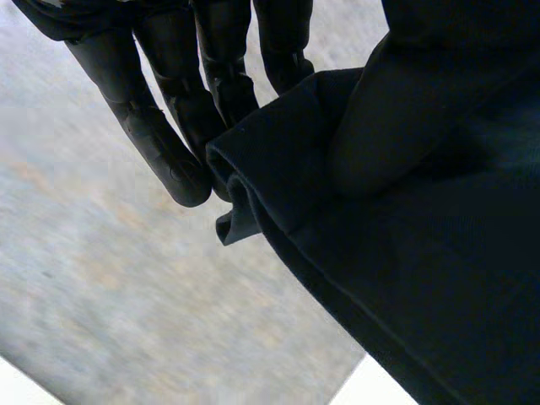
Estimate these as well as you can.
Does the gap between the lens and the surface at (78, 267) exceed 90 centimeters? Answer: No.
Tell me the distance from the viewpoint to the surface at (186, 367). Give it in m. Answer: 0.515 meters.
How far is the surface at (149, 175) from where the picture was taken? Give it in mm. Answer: 506 millimeters.
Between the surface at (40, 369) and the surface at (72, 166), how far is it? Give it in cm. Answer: 30.2 centimeters.
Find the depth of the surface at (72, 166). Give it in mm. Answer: 486 millimeters.
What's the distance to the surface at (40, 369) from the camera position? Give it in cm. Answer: 48.1 centimeters.
